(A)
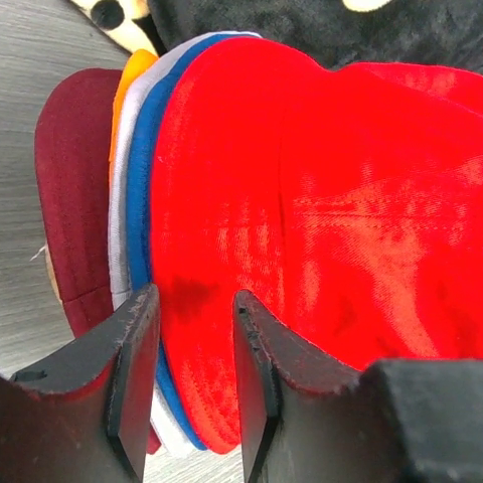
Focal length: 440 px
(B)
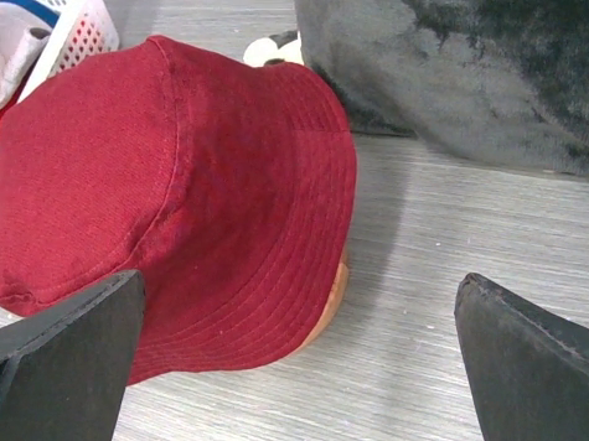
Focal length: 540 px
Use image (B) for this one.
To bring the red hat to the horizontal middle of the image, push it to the right.
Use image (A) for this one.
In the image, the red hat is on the right.
